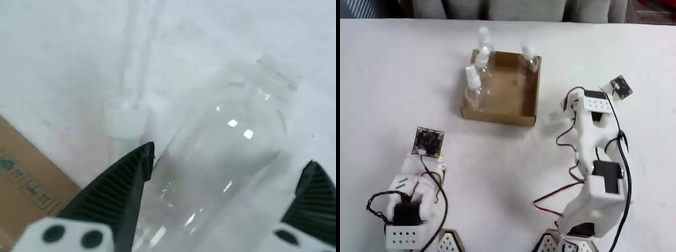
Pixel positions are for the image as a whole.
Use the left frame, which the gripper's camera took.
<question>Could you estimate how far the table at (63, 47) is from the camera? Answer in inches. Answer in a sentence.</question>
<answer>From the viewpoint of this photo, the table at (63, 47) is 7.1 inches away.</answer>
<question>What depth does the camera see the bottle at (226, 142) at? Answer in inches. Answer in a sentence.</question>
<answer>The z-distance from the camera to the bottle at (226, 142) is 6.2 inches.</answer>
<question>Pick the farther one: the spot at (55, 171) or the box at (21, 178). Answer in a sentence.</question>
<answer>As for the spot at (55, 171) and the box at (21, 178), the farther away is the spot at (55, 171).</answer>
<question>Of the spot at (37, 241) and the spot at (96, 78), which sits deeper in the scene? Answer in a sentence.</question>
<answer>Between the spot at (37, 241) and the spot at (96, 78), the one lying at greater depth is the spot at (96, 78).</answer>
